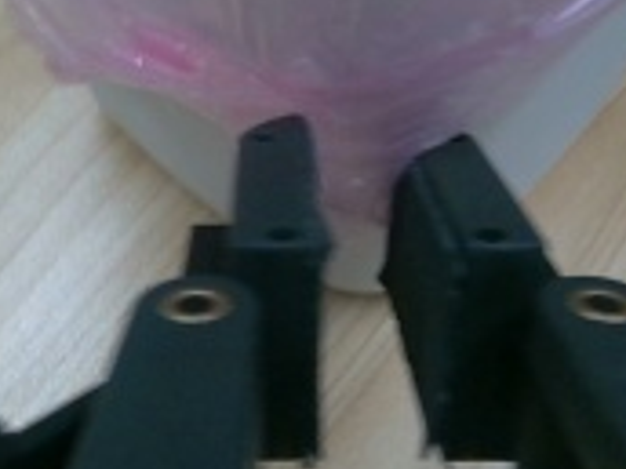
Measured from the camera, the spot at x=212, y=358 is seven centimetres away.
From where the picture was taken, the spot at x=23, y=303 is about sixteen centimetres away.
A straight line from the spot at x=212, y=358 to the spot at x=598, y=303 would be four centimetres long.
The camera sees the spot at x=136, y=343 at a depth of seven centimetres.
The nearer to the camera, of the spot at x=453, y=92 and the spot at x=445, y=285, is the spot at x=445, y=285.
